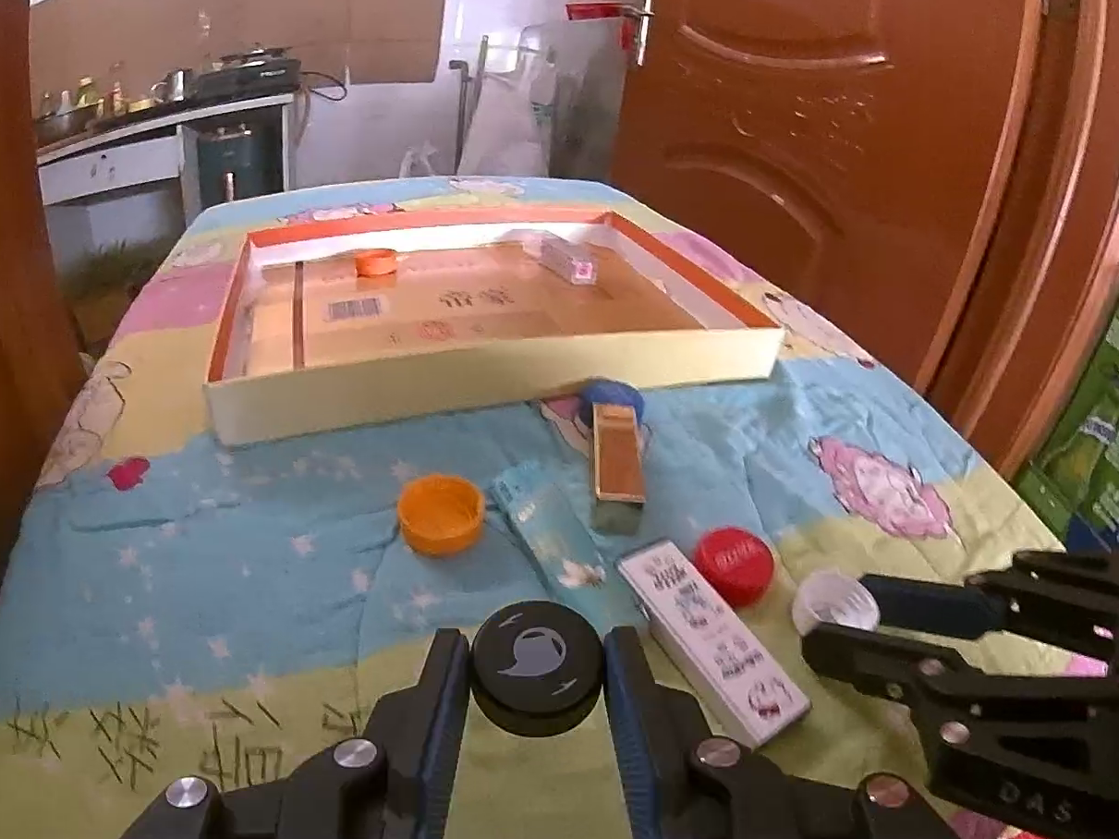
1. I need the width of the orange cap at pixel [439, 508]. I need it in inches.
It measures about 1.2 inches.
2. I want to know how far the black round cap at pixel [536, 654] is from the orange cap at pixel [439, 508]. I need it in inches.
3.7 inches or so.
